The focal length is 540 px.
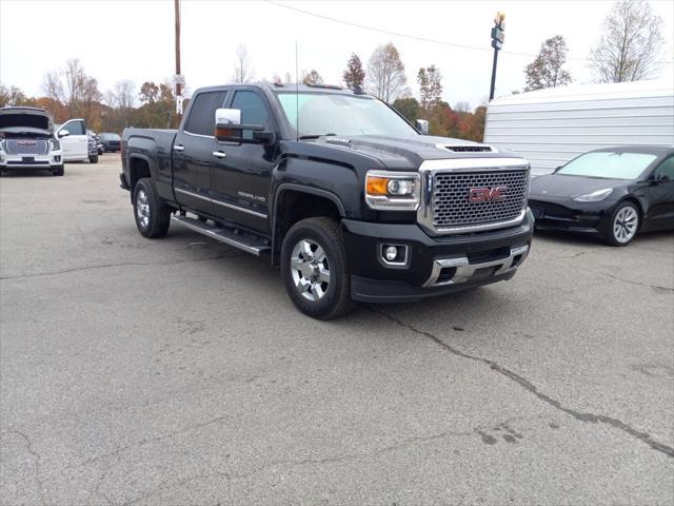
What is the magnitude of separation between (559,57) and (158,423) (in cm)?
4667

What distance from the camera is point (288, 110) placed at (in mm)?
5172

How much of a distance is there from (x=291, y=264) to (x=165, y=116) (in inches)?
1844

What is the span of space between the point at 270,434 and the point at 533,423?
1.49m

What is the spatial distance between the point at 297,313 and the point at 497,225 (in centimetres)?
188

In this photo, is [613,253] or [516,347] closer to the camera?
[516,347]

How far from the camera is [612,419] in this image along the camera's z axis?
315cm

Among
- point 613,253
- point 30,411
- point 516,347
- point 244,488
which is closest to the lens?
point 244,488

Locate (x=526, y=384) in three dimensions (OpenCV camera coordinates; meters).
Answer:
(1.24, 0.86, 3.55)

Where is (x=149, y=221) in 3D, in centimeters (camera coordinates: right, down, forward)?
(-266, -44, 764)

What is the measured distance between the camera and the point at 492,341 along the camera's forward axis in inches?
168

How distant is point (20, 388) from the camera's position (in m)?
3.35

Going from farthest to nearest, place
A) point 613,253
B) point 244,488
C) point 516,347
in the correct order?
point 613,253 → point 516,347 → point 244,488

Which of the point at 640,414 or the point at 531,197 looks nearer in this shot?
the point at 640,414

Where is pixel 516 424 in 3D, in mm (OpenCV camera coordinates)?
(1018, 970, 3059)

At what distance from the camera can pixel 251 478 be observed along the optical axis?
8.34 ft

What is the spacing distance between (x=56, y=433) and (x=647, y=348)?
4151 mm

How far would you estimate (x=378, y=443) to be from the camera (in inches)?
112

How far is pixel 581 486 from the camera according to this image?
2.54 meters

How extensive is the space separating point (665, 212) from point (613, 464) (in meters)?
7.39

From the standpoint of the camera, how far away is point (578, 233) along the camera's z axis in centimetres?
823

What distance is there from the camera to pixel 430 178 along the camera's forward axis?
399 centimetres

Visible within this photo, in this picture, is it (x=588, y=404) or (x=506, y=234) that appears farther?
(x=506, y=234)
